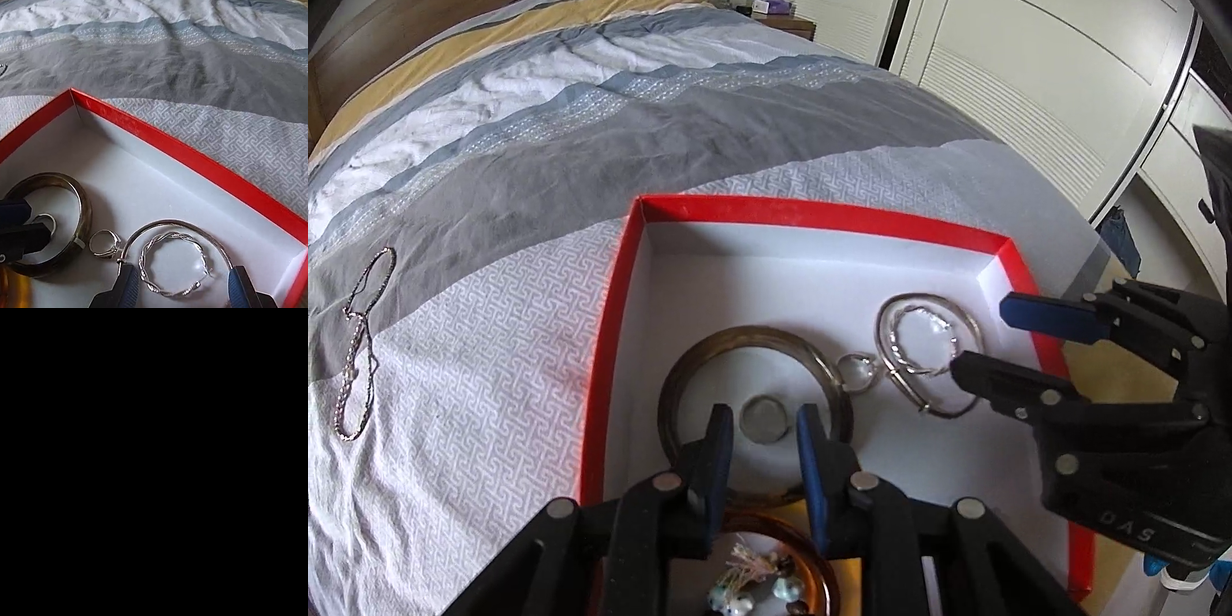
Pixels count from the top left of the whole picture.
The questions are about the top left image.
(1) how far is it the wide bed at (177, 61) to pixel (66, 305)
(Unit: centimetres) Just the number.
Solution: 26.9
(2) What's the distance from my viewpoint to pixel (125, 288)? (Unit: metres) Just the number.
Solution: 0.088
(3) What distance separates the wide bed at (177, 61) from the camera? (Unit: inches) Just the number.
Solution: 11.4
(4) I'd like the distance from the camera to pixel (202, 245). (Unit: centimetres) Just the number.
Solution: 14.2
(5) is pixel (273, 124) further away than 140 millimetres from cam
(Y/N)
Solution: Y
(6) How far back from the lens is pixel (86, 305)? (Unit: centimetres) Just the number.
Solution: 12.3
